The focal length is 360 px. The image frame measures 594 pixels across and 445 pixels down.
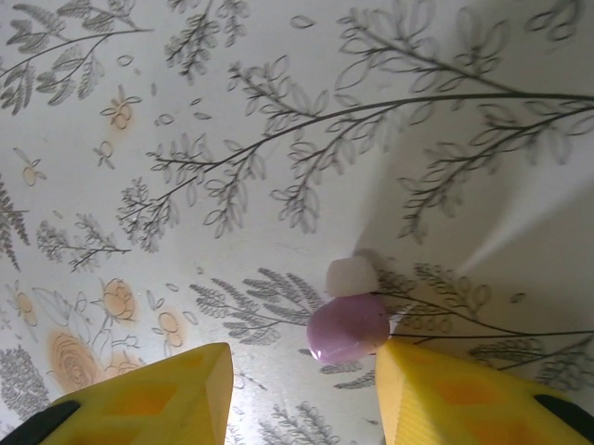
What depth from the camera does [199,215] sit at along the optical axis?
0.111 meters

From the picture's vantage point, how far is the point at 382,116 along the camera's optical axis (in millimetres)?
81

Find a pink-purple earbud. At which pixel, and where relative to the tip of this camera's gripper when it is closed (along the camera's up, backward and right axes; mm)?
(348, 327), offset (10, 7, 10)

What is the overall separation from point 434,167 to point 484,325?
37 millimetres

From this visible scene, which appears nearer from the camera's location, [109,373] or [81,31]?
[81,31]

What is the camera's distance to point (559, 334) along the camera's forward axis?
2.92 inches

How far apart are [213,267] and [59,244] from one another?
82 mm

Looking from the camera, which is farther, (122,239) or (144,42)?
(122,239)

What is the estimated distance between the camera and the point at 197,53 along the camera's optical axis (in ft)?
0.326

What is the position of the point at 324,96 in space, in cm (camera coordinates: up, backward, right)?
(3.0, -8.6, 0.6)

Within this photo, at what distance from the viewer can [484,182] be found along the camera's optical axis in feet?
0.244

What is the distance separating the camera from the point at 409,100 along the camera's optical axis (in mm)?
78

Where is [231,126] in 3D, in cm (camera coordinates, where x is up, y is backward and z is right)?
(2.6, -9.9, -1.9)

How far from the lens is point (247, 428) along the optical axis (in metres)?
0.123

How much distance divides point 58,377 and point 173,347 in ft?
0.299

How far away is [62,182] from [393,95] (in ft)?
0.423

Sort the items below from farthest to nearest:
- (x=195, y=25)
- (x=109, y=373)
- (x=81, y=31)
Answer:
(x=109, y=373) > (x=81, y=31) > (x=195, y=25)

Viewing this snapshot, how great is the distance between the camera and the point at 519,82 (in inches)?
2.68
